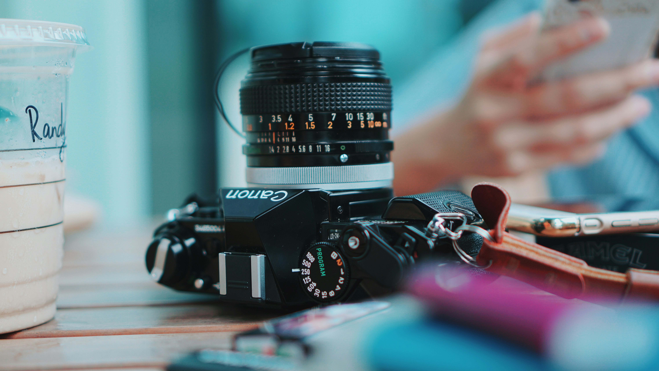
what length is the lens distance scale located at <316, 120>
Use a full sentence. The overall length of the lens distance scale located at <316, 120> works out to 0.063 m.
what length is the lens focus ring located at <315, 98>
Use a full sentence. The overall length of the lens focus ring located at <315, 98> works out to 0.063 m.
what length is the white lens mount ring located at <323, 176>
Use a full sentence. The overall length of the white lens mount ring located at <323, 176> works out to 0.063 m.
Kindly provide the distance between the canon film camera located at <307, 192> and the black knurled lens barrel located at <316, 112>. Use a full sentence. The segment joining the canon film camera located at <307, 192> and the black knurled lens barrel located at <316, 112> has a length of 0.035 m.
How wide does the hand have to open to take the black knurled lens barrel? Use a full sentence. The real-world width of the black knurled lens barrel is close to 0.064 m.
